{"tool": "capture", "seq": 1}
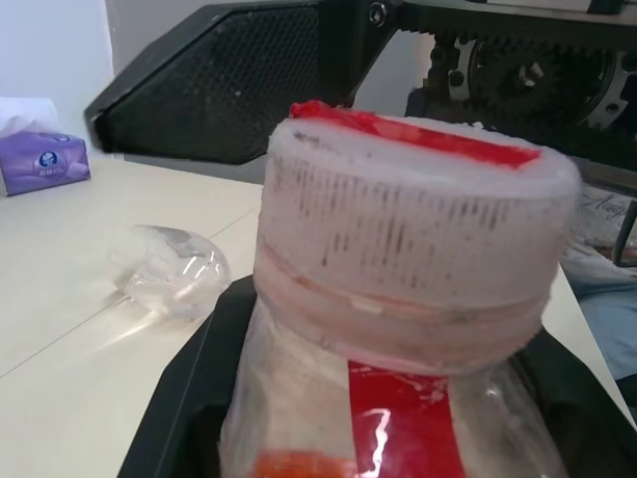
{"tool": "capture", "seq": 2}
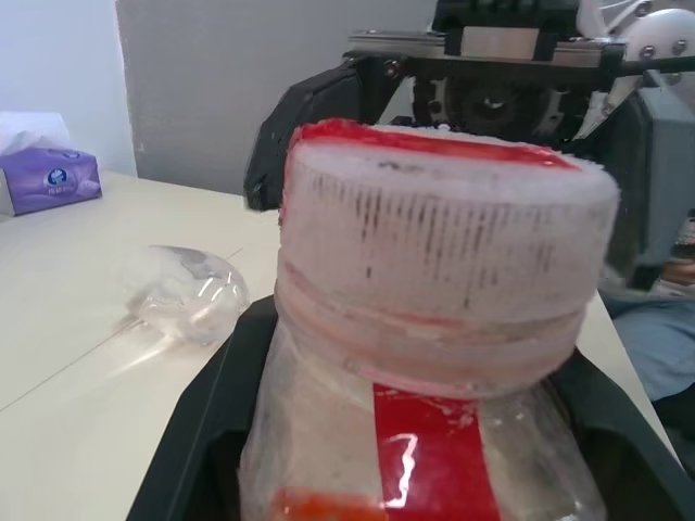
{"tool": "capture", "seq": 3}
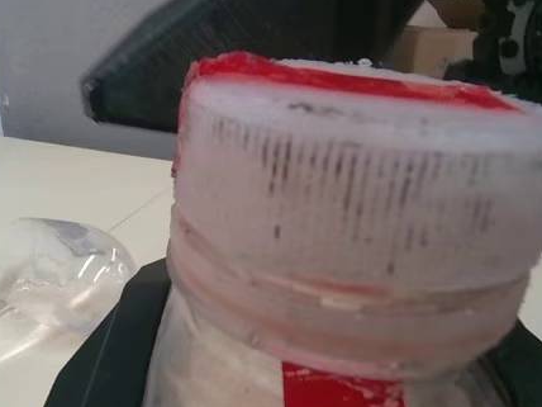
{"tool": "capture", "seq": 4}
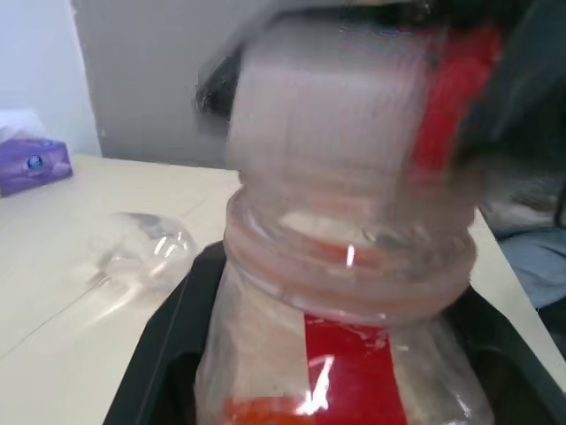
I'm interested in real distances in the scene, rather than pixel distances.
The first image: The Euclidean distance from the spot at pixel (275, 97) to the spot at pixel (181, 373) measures 0.056 m.
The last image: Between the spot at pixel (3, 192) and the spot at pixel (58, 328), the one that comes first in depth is the spot at pixel (58, 328).
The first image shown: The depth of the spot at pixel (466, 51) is 0.107 m.
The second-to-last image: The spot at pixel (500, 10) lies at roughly 0.105 m from the camera.
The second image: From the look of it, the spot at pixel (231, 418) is 0.061 m from the camera.
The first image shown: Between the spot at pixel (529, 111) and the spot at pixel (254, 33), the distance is 0.075 m.
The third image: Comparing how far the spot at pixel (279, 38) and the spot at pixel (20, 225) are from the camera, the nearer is the spot at pixel (279, 38).
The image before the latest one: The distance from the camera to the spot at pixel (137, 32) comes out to 0.075 m.
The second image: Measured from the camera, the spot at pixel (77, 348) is 0.303 m away.
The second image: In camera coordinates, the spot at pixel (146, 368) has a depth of 0.290 m.
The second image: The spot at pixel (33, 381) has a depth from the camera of 0.272 m.
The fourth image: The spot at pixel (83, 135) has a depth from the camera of 0.743 m.
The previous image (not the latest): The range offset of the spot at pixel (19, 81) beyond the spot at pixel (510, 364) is 0.680 m.
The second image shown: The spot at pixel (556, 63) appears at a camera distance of 0.117 m.
